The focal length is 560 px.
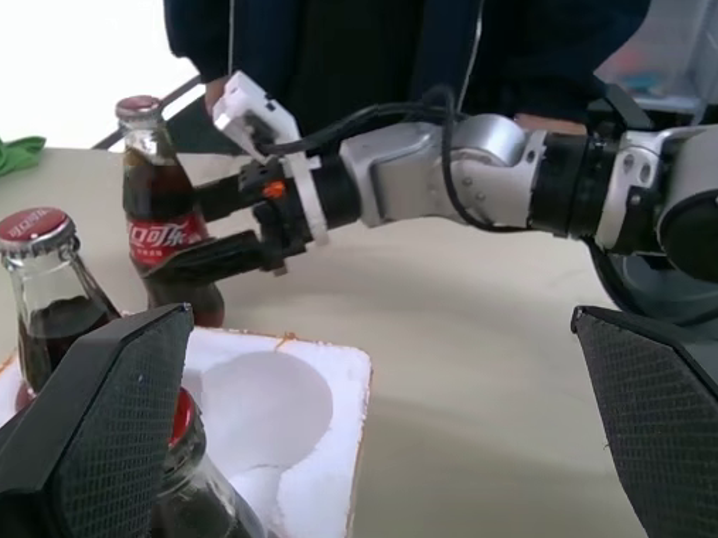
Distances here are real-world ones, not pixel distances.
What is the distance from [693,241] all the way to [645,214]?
0.03m

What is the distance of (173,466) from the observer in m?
0.14

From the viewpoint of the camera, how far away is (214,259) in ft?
1.21

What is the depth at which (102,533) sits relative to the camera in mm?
63

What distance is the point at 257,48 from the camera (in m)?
0.70

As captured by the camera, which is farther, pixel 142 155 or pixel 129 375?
pixel 142 155

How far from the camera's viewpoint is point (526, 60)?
2.143ft

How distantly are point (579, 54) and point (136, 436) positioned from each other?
2.197ft

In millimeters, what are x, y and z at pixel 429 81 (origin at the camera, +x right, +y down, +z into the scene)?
(80, -215, 650)

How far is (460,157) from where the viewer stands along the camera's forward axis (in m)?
0.33

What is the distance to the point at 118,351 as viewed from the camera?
7.2cm

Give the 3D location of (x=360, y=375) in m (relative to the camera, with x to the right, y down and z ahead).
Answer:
(0.000, 0.050, 0.263)

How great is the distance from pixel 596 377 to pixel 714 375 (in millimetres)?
28

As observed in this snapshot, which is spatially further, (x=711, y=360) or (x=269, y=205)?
(x=269, y=205)

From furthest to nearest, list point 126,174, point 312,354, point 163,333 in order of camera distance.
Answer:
point 126,174 > point 312,354 > point 163,333

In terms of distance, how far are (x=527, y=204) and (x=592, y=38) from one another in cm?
38.4

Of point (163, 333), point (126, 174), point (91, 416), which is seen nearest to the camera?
point (91, 416)

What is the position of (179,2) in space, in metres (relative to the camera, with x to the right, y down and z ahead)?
(-0.240, -0.357, 0.742)

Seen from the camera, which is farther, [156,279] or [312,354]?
[156,279]

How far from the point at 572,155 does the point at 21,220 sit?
0.28 m

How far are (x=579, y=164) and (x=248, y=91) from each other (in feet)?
0.65

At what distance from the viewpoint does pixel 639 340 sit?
0.274 feet

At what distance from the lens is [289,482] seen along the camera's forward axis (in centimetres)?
22.0
